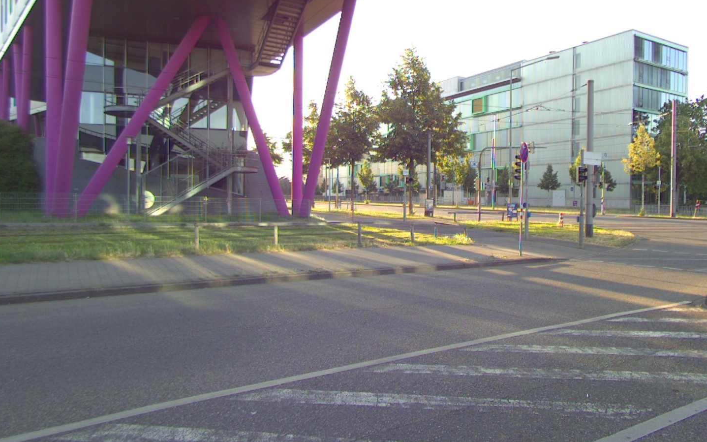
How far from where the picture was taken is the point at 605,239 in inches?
721

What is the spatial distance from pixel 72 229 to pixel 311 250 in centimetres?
1198

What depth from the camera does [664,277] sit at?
978cm

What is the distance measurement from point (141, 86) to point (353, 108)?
936 inches

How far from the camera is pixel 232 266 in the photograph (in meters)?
10.4

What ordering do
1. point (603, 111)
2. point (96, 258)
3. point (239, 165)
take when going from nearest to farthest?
point (96, 258)
point (239, 165)
point (603, 111)

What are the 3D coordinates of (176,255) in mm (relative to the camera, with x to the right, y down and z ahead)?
(-4115, 759, 11624)

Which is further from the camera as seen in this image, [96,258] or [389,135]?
[389,135]

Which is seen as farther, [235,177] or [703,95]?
[703,95]

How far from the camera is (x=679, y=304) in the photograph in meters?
6.95

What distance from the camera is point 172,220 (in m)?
22.7

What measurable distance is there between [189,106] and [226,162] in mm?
11074

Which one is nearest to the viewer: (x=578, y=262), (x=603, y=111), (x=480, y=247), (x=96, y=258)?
(x=96, y=258)

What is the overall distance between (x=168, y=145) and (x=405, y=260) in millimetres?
28043

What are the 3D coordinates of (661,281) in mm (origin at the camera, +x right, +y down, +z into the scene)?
(6053, 1146, 9212)

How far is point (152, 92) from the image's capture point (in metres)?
28.6

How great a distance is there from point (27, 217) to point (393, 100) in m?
26.4

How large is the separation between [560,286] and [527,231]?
44.7 feet

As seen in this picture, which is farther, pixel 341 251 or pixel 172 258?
pixel 341 251

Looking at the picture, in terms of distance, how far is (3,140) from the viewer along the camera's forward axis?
31852mm

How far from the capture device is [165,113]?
115 feet

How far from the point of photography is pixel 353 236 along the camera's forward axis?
60.1 feet

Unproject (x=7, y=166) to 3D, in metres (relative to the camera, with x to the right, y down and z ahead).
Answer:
(-20.77, -3.19, 30.46)
